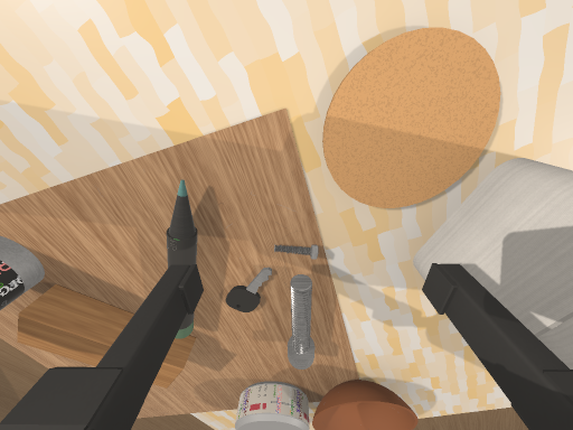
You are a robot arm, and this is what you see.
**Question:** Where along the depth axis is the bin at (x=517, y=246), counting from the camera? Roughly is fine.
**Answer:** Approximately 0.10 m.

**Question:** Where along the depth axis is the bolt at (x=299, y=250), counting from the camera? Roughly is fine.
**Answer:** Approximately 0.15 m.

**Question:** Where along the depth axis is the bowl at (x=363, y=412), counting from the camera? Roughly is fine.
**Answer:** Approximately 0.26 m.

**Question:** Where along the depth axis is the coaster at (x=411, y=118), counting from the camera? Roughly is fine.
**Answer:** Approximately 0.11 m.

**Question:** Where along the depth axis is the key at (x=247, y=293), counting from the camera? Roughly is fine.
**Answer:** Approximately 0.17 m.

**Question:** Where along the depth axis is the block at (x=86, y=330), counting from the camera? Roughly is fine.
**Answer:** Approximately 0.17 m.

